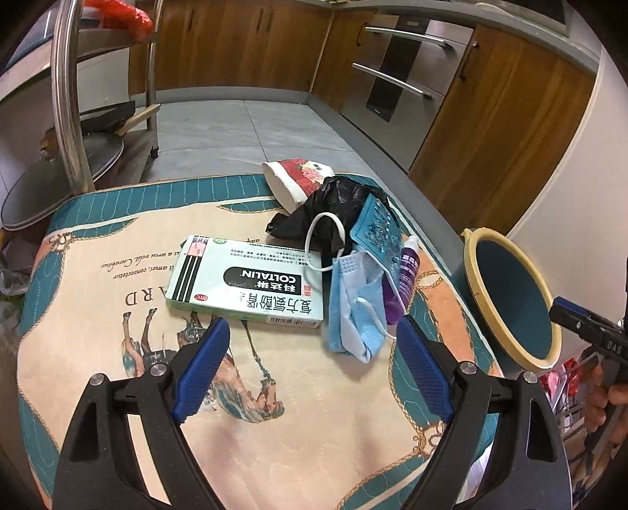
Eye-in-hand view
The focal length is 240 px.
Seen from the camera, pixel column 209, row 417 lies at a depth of 12.7 cm.
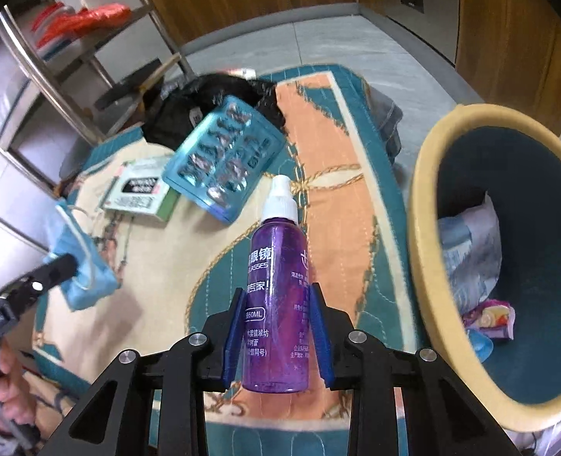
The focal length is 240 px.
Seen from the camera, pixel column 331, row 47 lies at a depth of 76.9 cm.
